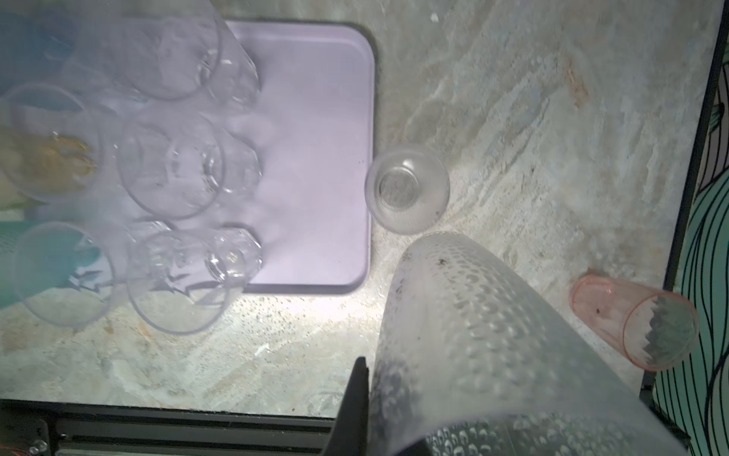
Out of pixel (x=541, y=257) and pixel (x=373, y=64), which one is the farther away? Pixel (x=541, y=257)
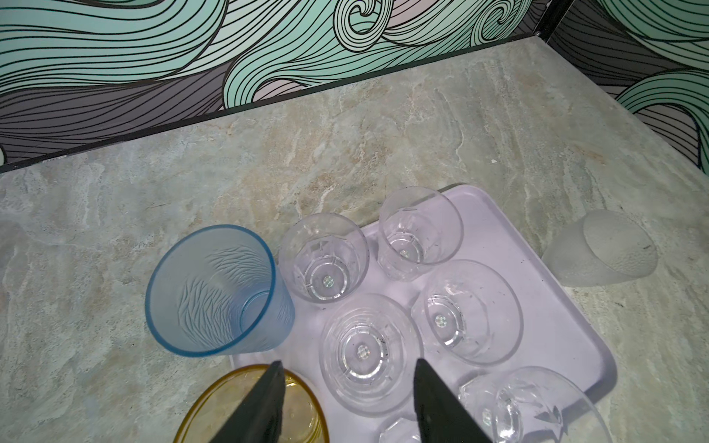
Out of pixel (x=520, y=50) and pixel (x=213, y=83), which one is the farther away? Pixel (x=520, y=50)
